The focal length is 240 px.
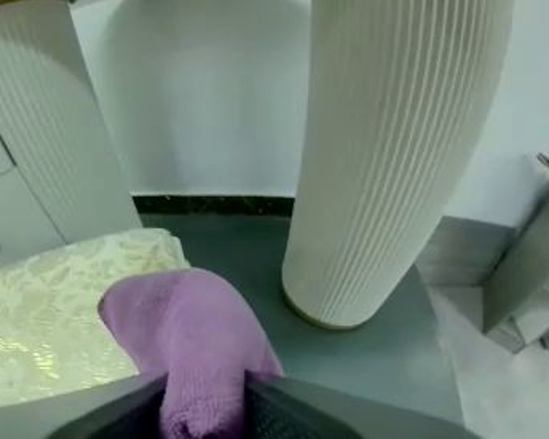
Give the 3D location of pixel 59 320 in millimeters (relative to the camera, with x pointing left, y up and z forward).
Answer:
(157, -74, 123)

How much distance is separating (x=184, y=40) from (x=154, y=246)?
606mm

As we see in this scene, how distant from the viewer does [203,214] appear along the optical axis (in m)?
0.89

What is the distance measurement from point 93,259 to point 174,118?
61.3 centimetres

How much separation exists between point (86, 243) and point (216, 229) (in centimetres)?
64.3

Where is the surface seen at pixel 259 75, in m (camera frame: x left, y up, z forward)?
(0.024, 0.385, 0.617)

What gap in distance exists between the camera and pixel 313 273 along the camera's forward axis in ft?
1.69

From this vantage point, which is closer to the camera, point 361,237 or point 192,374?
point 192,374

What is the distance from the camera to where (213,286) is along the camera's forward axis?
111 mm

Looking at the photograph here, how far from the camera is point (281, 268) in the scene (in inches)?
28.67

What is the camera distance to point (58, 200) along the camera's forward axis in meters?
0.31

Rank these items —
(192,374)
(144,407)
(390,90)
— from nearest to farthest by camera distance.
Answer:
1. (144,407)
2. (192,374)
3. (390,90)

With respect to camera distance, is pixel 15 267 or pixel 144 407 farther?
pixel 15 267

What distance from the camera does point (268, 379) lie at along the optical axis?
0.294 ft

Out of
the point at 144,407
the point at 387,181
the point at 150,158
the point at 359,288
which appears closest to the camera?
the point at 144,407

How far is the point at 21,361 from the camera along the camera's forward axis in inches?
3.53

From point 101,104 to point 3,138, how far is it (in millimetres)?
489

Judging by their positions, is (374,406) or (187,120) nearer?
(374,406)

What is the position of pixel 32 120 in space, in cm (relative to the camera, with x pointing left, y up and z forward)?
(33.8, 16.5, 23.3)

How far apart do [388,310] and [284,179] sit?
508mm

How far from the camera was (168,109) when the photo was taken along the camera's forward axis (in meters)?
0.64

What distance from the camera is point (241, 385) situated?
0.284 feet

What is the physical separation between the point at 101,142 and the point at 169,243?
34.4 cm
